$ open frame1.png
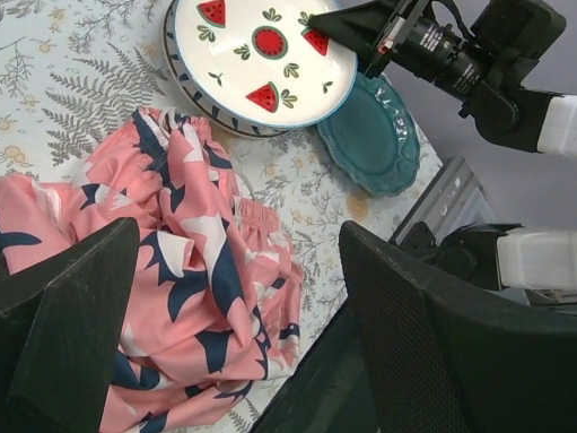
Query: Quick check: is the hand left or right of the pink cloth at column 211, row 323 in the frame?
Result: Right
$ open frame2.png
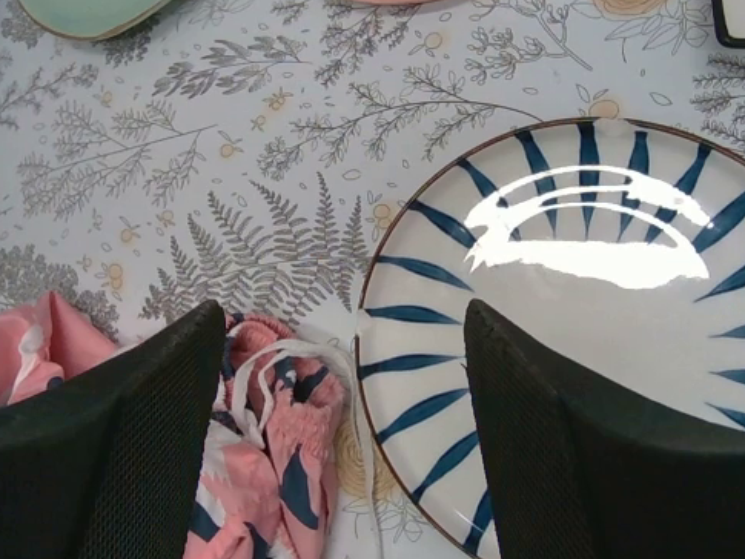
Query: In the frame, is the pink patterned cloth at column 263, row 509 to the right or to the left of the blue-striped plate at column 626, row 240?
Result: Left
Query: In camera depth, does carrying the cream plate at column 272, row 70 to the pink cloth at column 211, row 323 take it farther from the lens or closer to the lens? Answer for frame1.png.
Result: Closer
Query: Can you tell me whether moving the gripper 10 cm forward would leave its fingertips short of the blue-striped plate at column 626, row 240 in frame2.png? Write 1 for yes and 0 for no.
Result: 0
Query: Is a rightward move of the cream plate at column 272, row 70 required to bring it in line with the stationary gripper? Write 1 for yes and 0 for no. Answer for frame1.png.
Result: 0
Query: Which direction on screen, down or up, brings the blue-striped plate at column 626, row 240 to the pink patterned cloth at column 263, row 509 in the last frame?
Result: Down
